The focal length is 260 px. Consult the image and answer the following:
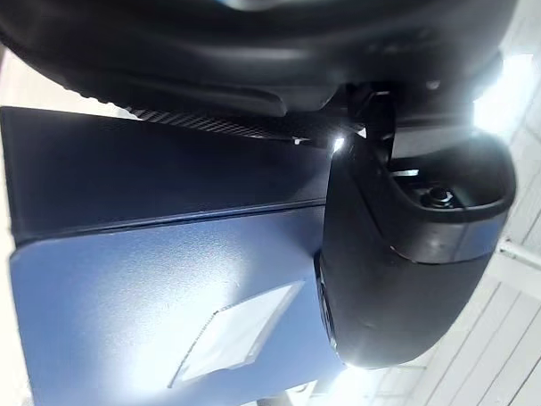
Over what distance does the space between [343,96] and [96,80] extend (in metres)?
0.06

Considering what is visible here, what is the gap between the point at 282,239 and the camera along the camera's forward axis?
0.09 meters

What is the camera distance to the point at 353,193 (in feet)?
0.20

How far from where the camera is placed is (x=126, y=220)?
75 mm

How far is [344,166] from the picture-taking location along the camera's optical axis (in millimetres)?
63

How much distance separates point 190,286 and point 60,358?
0.05m

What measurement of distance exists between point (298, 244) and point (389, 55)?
6.4 centimetres

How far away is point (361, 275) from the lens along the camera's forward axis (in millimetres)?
61

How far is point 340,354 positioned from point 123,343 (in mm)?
76

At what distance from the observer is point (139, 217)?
0.249 ft

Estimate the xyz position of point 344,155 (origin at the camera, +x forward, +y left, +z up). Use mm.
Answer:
(64, -18, 11)

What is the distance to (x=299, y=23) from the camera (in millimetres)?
43

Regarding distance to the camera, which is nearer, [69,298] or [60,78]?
[60,78]

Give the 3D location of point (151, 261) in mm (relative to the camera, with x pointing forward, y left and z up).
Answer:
(81, 36, -18)

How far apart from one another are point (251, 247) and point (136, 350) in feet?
0.20

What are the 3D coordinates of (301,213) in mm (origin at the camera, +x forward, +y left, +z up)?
(89, -10, -4)

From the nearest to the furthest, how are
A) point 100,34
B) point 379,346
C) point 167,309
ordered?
1. point 100,34
2. point 379,346
3. point 167,309

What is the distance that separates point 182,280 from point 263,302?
1.43 inches

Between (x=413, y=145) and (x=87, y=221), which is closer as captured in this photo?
(x=413, y=145)

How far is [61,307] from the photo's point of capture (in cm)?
7.9

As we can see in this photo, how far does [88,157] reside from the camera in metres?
0.09

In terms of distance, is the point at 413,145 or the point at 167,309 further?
the point at 167,309

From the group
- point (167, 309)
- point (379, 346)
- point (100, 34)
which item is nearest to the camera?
point (100, 34)
